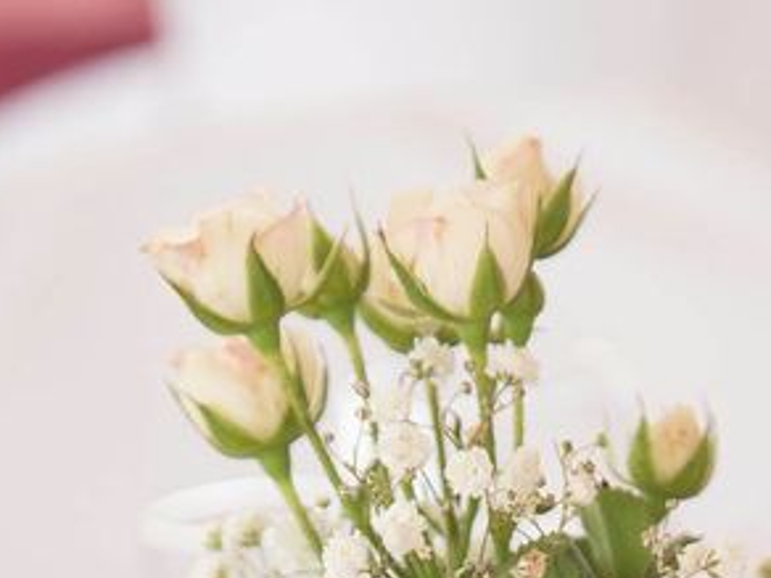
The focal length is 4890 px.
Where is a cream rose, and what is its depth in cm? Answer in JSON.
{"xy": [246, 391], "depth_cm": 95.3}
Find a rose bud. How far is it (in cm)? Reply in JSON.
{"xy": [460, 246], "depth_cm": 94.0}
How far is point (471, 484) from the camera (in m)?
0.938
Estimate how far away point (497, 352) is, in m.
0.960
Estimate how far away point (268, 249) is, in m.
0.945
